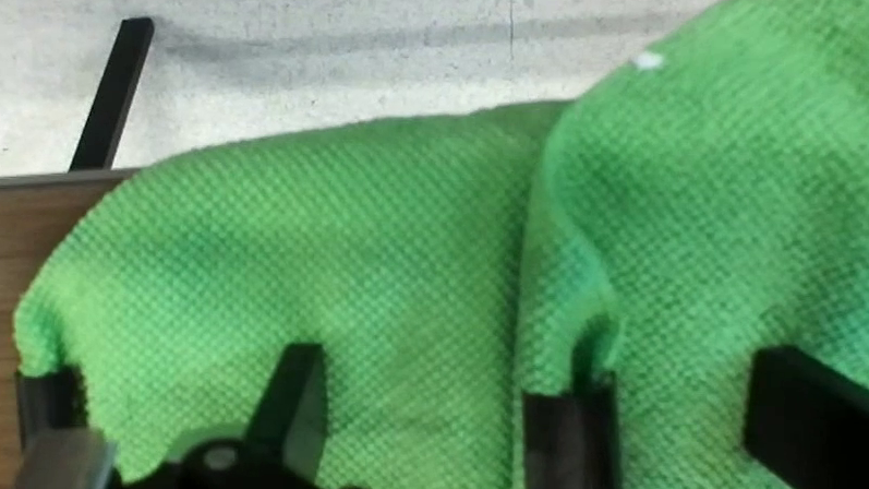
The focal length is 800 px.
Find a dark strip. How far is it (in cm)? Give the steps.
Position in the image: (571, 462)
Endpoints: (523, 464), (617, 459)
Size in the image = √((617 − 523)² + (464 − 459)²) = 94 px
True size ≈ 1.7 cm
Distance = focal length × true size ÷ size in the image = 800 × 1.7 ÷ 94 = 14.5 cm
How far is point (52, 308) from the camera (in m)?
0.15
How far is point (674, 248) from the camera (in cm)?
14.4
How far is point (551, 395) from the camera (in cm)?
14.4
